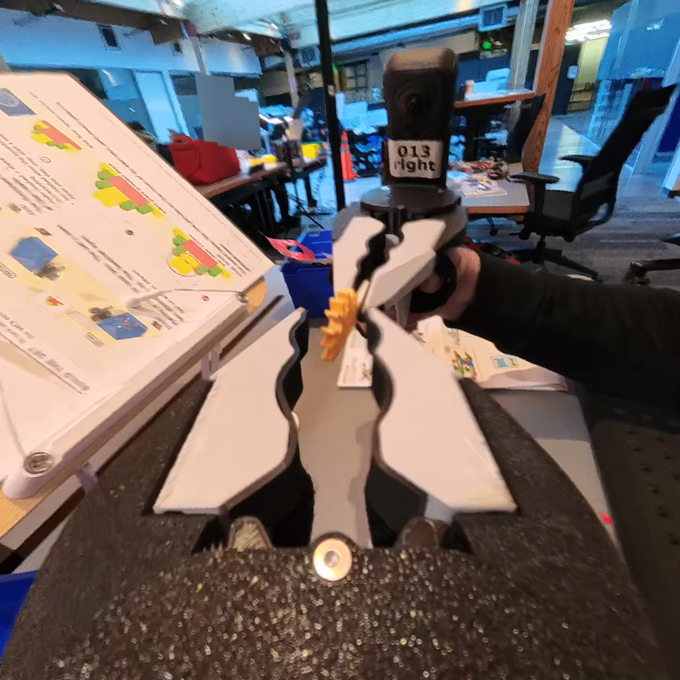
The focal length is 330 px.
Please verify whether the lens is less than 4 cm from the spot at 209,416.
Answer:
nope
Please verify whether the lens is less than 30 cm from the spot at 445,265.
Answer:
yep
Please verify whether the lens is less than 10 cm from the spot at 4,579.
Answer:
nope
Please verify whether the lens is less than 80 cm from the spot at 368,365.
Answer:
yep
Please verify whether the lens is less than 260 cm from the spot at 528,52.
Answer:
nope
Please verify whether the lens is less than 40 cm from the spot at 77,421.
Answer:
yep
